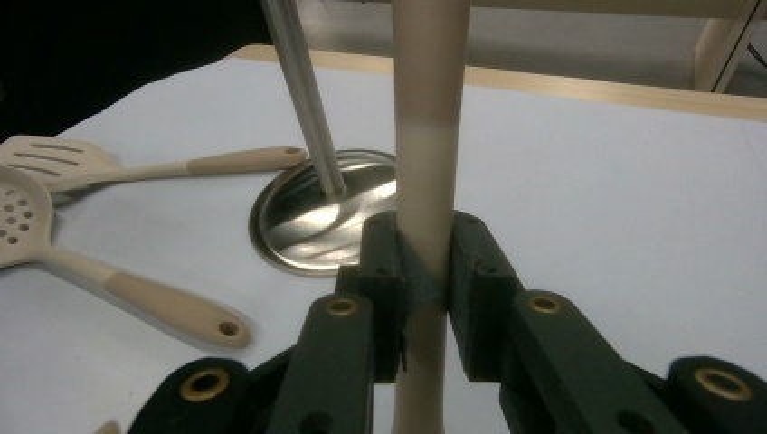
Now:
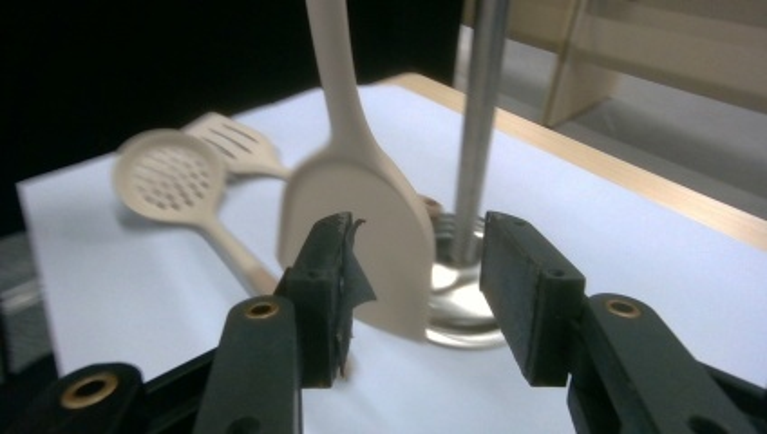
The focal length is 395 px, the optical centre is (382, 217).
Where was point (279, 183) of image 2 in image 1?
[126, 187]
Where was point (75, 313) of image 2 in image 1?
out of view
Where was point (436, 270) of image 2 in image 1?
[314, 215]
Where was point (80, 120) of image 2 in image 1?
out of view
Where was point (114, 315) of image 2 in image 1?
out of view
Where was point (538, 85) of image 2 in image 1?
[385, 39]
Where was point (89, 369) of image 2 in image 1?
on the gripper
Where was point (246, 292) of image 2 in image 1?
[110, 303]
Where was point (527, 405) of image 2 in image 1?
hidden
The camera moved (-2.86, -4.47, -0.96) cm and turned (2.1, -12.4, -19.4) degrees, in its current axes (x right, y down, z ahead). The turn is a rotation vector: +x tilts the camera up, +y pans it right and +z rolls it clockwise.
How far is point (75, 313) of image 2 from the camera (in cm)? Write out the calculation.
In image 1: out of view, so can't triangulate
Estimated depth: about 30.7 cm
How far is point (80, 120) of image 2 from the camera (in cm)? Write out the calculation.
In image 1: out of view, so can't triangulate
Estimated depth: about 82.1 cm
